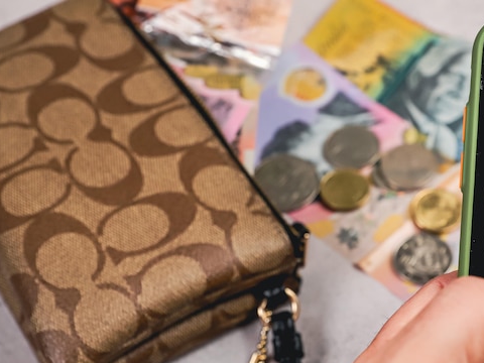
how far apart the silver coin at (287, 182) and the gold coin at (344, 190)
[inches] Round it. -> ~1 in
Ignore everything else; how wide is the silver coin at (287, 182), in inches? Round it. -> ~1 in
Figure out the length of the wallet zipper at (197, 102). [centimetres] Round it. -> ~13 cm
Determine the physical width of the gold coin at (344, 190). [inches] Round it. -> ~1 in
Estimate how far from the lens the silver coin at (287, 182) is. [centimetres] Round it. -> ~52 cm
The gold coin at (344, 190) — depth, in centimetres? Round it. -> ~52 cm
